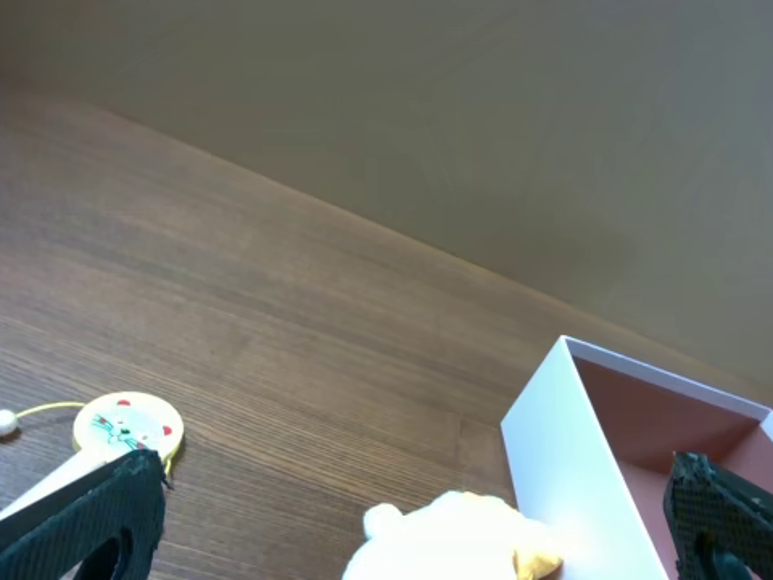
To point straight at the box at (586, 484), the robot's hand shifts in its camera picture down.
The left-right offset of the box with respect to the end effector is 8.9 cm right.
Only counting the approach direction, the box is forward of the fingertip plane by 13.3 cm.
